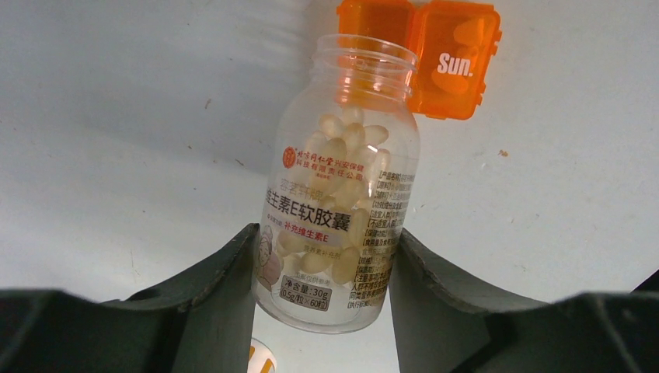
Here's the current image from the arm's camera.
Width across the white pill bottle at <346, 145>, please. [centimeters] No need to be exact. Maybe 5 centimetres.
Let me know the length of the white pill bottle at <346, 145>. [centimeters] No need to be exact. Maybe 9 centimetres.
